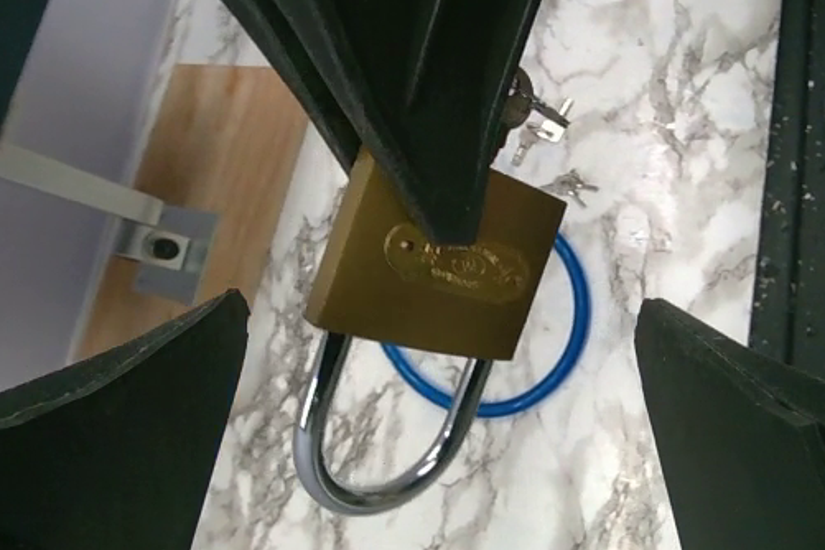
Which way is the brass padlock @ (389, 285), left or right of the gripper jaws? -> left
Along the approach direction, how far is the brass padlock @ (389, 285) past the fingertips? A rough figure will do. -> 1 cm
